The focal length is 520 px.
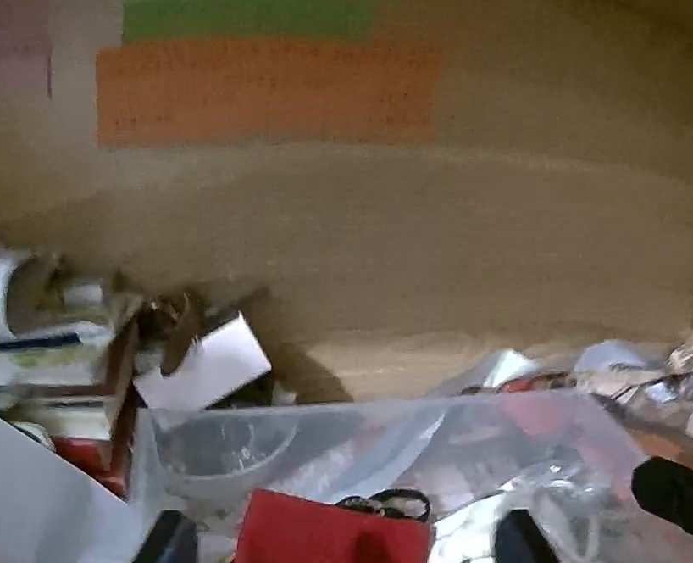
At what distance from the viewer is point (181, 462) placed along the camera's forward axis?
0.252 m

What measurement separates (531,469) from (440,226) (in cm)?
17.6

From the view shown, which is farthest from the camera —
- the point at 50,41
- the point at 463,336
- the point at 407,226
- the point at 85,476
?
the point at 463,336

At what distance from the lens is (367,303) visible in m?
0.363

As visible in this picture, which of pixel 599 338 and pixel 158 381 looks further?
pixel 599 338

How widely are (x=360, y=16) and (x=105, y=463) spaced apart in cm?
29.0

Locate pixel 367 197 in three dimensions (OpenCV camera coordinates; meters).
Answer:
(0.013, -0.055, 0.334)

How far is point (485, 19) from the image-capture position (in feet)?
0.993

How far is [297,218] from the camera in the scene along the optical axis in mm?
329

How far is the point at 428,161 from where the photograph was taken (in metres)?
0.334

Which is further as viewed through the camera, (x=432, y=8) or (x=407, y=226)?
(x=407, y=226)

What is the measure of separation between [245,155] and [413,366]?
200 mm

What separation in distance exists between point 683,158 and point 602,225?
0.107 meters

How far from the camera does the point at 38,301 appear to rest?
23.9cm

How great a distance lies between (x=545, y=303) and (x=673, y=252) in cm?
14.7

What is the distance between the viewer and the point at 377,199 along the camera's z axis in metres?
0.336

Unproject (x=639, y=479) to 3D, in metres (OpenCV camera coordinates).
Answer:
(0.097, 0.060, 0.142)

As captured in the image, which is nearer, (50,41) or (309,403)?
(50,41)

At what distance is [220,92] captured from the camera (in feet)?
0.944

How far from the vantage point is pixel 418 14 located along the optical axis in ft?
0.966

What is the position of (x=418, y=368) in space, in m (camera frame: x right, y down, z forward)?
(0.055, 0.066, 0.393)

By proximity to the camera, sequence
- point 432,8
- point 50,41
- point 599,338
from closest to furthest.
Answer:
point 50,41
point 432,8
point 599,338

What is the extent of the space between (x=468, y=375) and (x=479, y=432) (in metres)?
0.092
